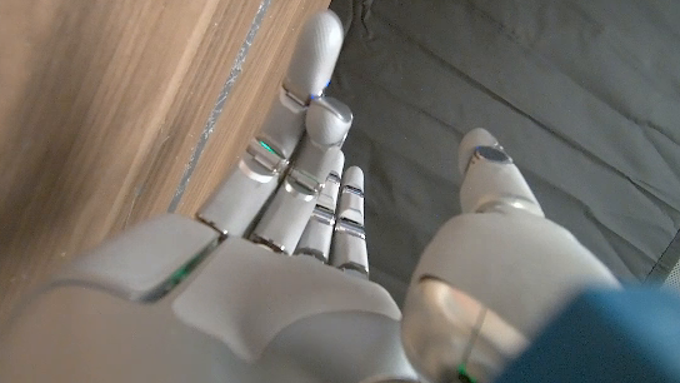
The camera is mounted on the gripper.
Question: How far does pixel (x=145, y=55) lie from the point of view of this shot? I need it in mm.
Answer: 149 mm.

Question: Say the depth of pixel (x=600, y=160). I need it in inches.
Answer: 21.0 in.

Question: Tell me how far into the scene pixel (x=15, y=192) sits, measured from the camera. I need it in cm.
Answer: 11.7 cm.

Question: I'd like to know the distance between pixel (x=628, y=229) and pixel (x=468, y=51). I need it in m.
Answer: 0.446 m.

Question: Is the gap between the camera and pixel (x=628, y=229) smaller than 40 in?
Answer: Yes.

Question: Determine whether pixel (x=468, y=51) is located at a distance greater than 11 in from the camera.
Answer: Yes.

